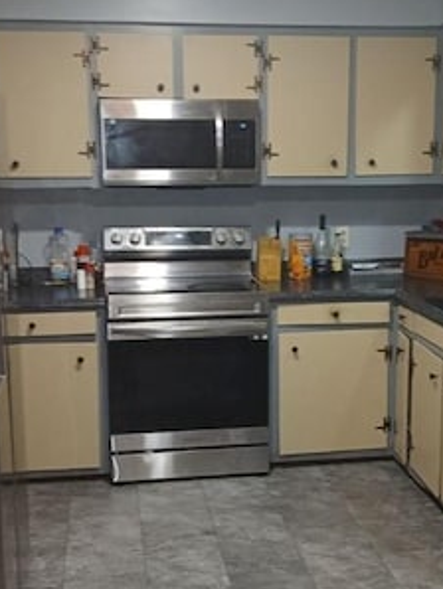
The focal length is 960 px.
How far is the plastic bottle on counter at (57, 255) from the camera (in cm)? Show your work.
Edge pixels: (59, 227), (58, 283)
True size ≈ 28.6 cm
Apparent size = √((59 - 58)² + (283 - 227)²) = 56 px
Depth = focal length × true size / apparent size = 960 × 28.6 / 56 = 490.3 cm
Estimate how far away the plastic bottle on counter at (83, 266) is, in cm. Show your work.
Edge pixels: (84, 243), (85, 295)
True size ≈ 26.0 cm
Apparent size = √((85 - 84)² + (295 - 243)²) = 52 px
Depth = focal length × true size / apparent size = 960 × 26.0 / 52 = 480.0 cm
